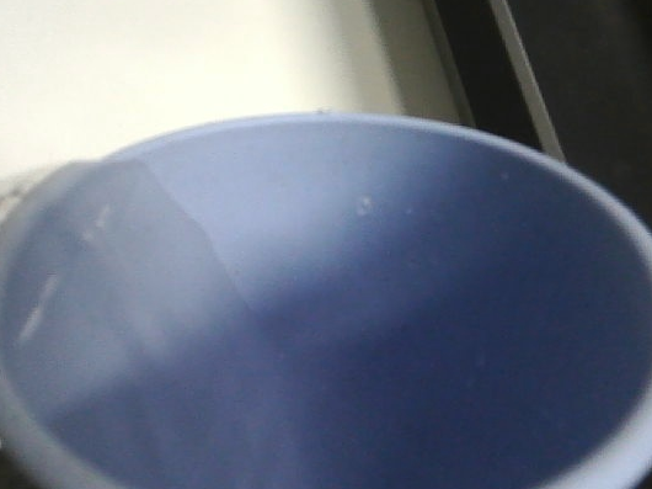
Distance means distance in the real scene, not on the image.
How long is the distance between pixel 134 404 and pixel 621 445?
3.13 inches

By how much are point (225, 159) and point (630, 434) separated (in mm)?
87

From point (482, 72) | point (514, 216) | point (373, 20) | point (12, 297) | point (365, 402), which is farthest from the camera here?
point (373, 20)

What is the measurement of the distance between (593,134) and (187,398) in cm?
22.1

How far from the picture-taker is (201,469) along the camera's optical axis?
0.406 ft

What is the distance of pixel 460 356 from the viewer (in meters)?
0.127

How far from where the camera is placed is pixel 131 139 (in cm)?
35.8

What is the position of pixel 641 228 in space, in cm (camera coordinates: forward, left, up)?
(9.2, -4.8, 0.2)

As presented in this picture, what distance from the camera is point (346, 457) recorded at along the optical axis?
14.5 centimetres

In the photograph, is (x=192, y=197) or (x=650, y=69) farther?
(x=650, y=69)

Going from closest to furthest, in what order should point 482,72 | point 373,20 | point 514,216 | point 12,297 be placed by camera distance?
point 12,297, point 514,216, point 482,72, point 373,20

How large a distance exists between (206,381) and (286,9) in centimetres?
27.8

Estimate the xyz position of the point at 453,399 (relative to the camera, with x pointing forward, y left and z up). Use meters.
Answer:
(0.129, -0.027, -0.033)

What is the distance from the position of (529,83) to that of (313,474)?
0.182 m

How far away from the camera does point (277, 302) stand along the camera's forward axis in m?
0.139

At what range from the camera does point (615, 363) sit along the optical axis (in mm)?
87

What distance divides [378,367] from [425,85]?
0.735 feet

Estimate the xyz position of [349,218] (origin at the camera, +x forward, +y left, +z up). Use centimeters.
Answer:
(13.4, -0.5, 0.6)

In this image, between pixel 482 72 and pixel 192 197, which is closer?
pixel 192 197

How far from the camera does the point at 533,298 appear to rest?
111mm

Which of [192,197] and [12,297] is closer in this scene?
[12,297]

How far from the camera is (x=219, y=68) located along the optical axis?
1.161ft

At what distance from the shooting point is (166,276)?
0.119 metres
